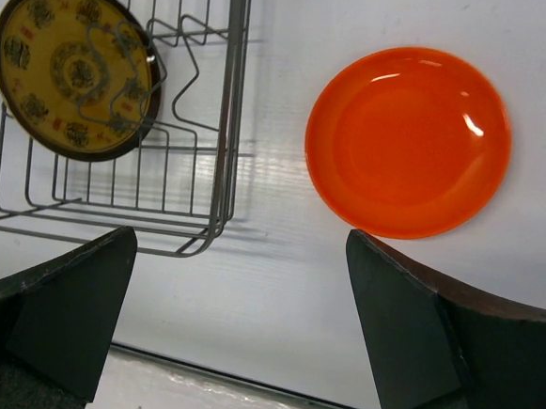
Does the brown-yellow patterned plate seen at (52, 74) appear to the left or to the right of the orange plate seen at (409, 130) in the frame?
left
From the camera's view, compared with the rack seen at (171, 187), is the brown-yellow patterned plate seen at (52, 74) right or left?
left
Where is the brown-yellow patterned plate seen at (52, 74) vertically in the frame compared to the rack seen at (171, 187), up or down?
up
